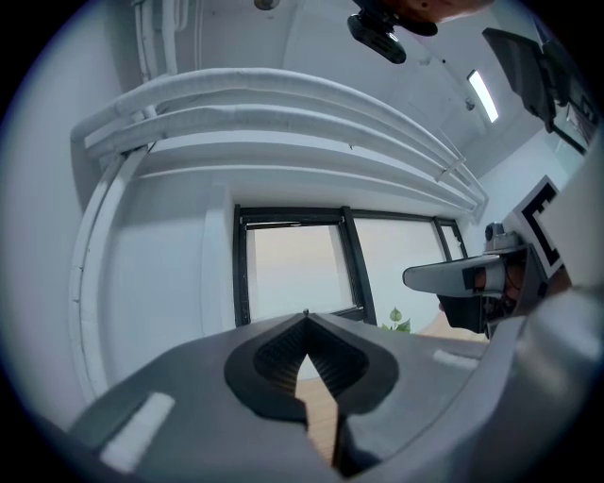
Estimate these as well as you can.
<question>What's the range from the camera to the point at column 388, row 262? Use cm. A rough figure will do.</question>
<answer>116cm</answer>
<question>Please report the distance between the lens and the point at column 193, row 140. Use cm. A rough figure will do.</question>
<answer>64cm</answer>
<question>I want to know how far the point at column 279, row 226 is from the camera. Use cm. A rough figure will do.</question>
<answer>102cm</answer>
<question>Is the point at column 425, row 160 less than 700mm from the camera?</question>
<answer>No</answer>
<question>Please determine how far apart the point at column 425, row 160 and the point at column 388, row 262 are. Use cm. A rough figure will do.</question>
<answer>98cm</answer>
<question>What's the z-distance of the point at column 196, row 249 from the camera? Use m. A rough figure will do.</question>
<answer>0.59m</answer>
